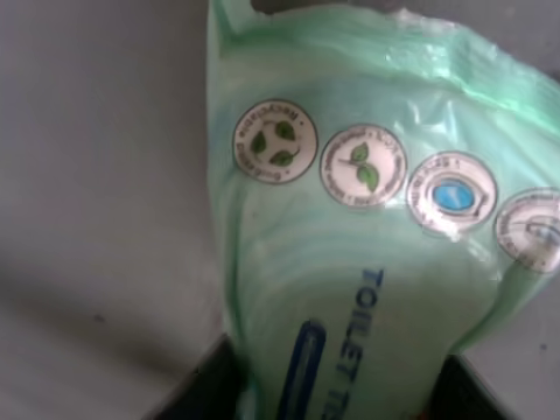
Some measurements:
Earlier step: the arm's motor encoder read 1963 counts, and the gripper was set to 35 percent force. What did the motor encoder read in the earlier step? The motor encoder read 1963 counts.
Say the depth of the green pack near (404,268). About 2.7 inches from the camera.
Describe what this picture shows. A pale green plastic packet with a row of round printed symbols and dark blue lettering lies on a grey surface, with dark, blurry shapes at the bottom edge.
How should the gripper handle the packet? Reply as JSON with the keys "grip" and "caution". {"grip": "close gently around the body of the packet", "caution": "the thin plastic wrapper could tear or crumple if squeezed too hard"}
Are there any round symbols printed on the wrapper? Yes, there are.
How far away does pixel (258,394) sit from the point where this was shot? Its depth is about 2.7 inches.
